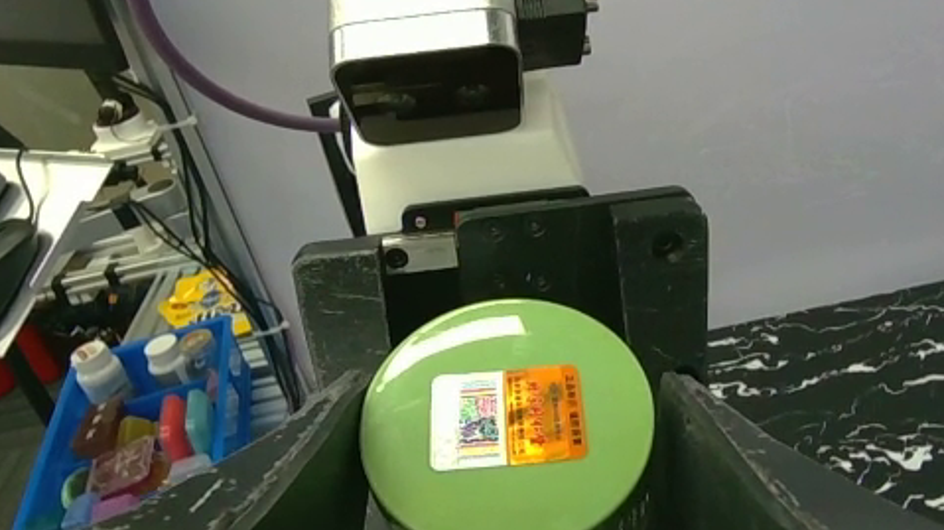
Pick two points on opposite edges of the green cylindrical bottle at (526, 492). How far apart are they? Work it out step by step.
True size ≈ 4.1 cm
Edge pixels: (373, 489), (645, 496)
Apparent size = √((645 − 373)² + (496 − 489)²) = 272 px
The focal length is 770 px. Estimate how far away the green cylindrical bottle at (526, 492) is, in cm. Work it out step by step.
Depth = focal length × true size / apparent size = 770 × 4.1 / 272 = 11.6 cm
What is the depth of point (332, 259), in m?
0.177
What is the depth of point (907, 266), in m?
0.900
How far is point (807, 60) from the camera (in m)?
0.776
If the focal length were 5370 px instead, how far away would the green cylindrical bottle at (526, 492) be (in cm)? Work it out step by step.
Depth = focal length × true size / apparent size = 5370 × 4.1 / 272 = 80.9 cm
